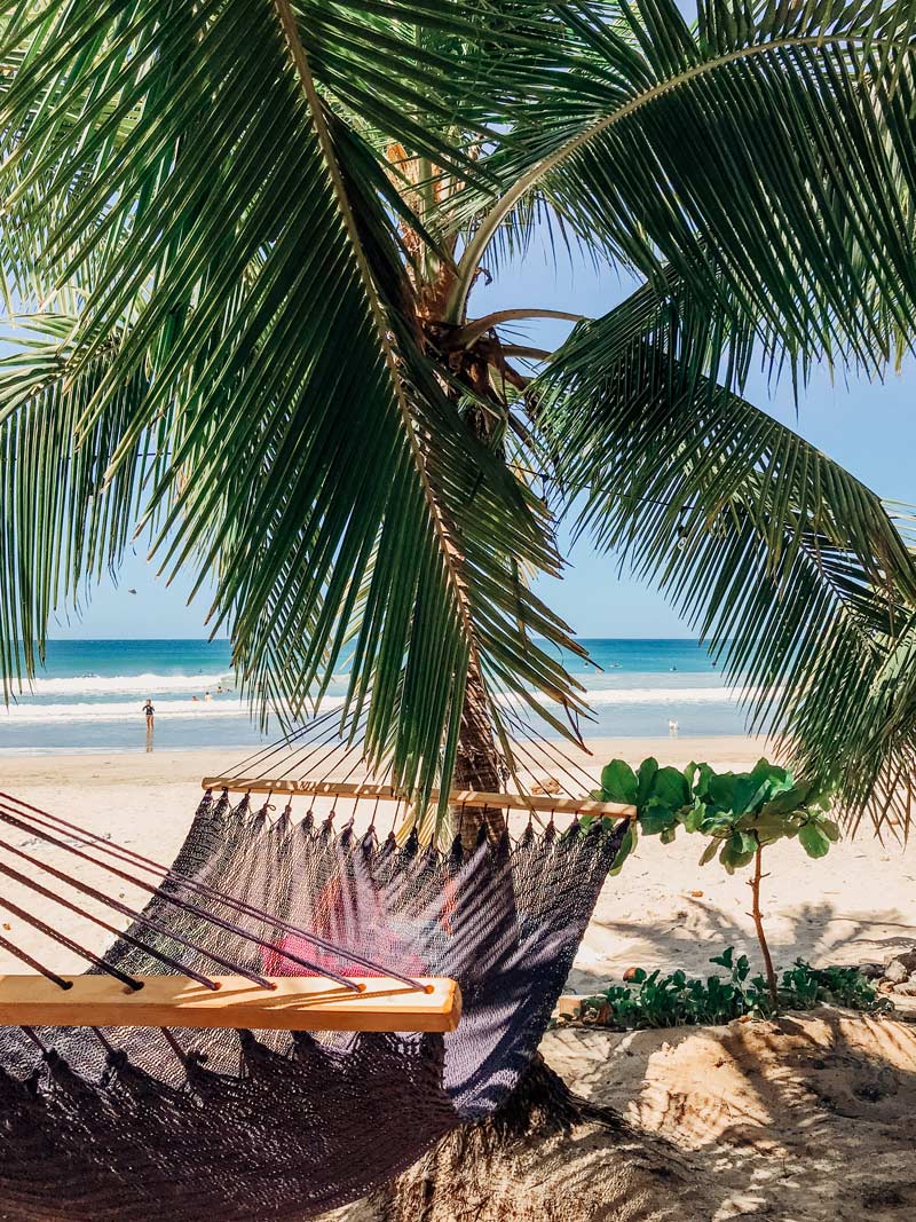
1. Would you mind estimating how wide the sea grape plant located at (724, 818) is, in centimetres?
Roughly 85.3 cm
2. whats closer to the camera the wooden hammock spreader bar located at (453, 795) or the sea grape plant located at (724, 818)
The wooden hammock spreader bar
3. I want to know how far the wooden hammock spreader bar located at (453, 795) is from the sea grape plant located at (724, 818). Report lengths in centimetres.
Roughly 114.9 cm
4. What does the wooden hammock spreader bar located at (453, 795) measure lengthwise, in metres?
Roughly 1.332 m
